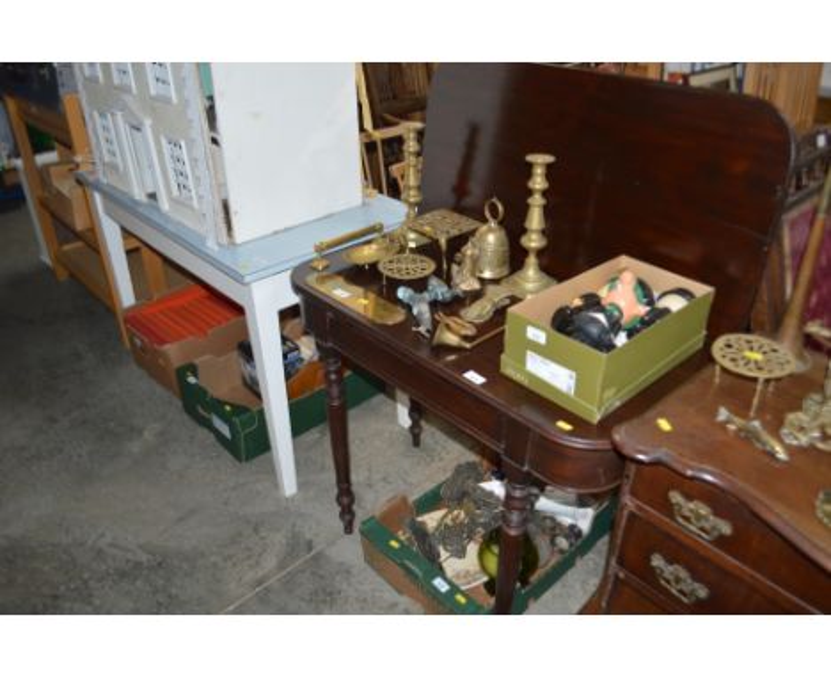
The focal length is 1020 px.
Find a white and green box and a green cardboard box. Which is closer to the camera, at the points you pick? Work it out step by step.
White and green box: at (590, 365), depth: about 150.5 cm
Green cardboard box: at (434, 578), depth: about 200.1 cm
Compare the depths: 150.5 < 200.1
Answer: white and green box
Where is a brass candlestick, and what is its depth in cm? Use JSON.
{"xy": [533, 231], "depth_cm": 177.5}
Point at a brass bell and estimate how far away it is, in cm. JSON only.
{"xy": [492, 244], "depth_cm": 186.3}
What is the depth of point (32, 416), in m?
2.750
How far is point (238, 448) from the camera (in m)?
2.496
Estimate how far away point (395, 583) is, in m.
2.139
